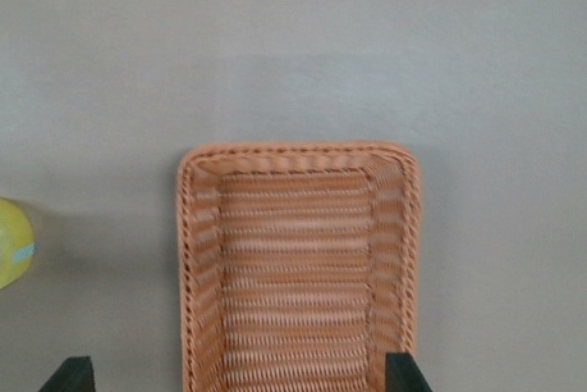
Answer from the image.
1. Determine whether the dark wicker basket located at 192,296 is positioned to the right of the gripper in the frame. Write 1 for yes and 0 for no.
0
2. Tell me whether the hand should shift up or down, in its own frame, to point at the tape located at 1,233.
down
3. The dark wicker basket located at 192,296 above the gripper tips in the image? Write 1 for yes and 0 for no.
1
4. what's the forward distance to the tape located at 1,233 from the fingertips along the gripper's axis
around 35.6 centimetres
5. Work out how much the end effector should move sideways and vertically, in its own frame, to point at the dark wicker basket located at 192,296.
7.0 centimetres to the left, 9.9 centimetres down
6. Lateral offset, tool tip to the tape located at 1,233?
27.2 centimetres to the left
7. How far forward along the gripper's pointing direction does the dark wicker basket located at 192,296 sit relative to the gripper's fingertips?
around 34.2 centimetres
